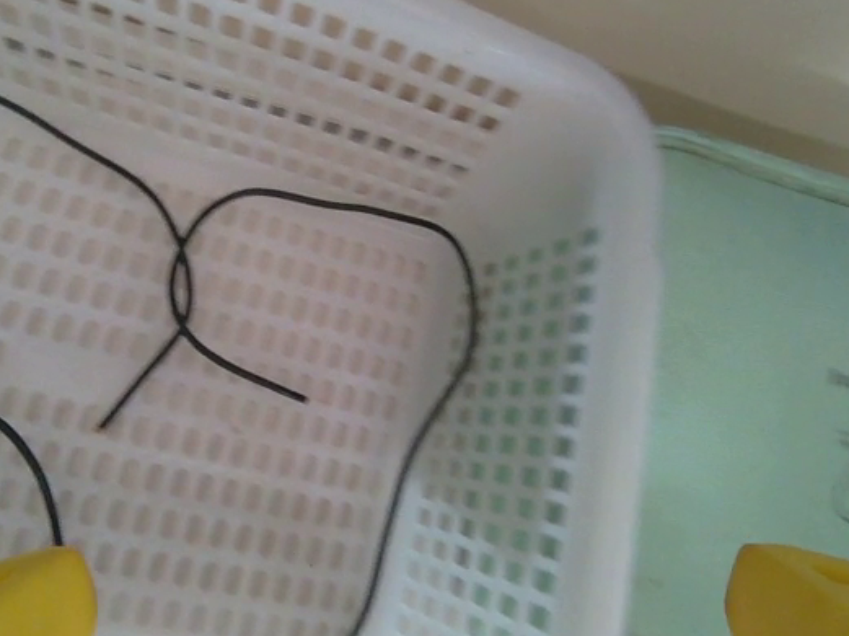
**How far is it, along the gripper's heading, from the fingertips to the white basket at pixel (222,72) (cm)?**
Roughly 17.8 centimeters

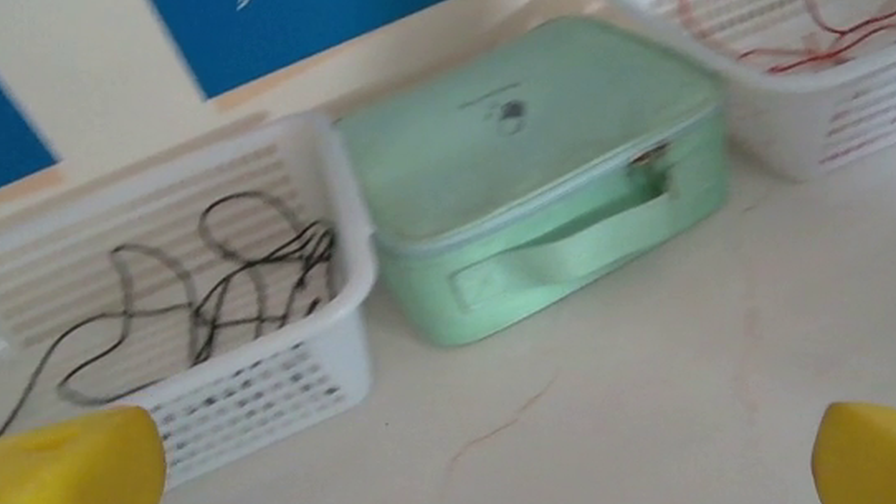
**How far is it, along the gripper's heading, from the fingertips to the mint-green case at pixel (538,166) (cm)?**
Roughly 30.3 centimeters

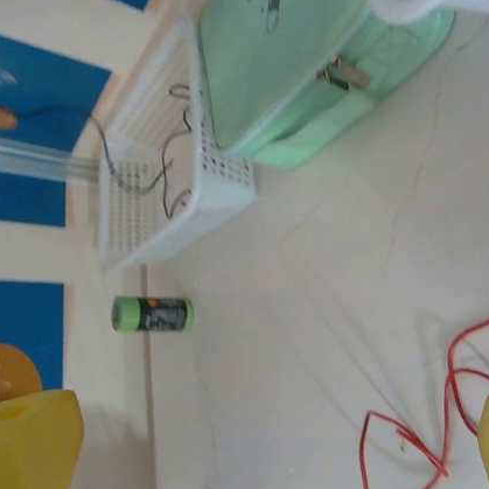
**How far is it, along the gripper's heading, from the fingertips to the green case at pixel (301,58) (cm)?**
Roughly 34.1 centimeters

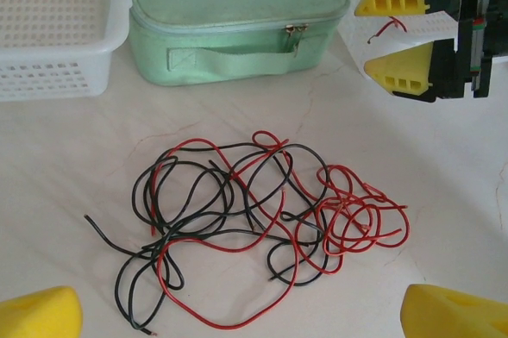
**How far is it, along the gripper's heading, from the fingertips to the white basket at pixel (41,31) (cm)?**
Roughly 37.2 centimeters

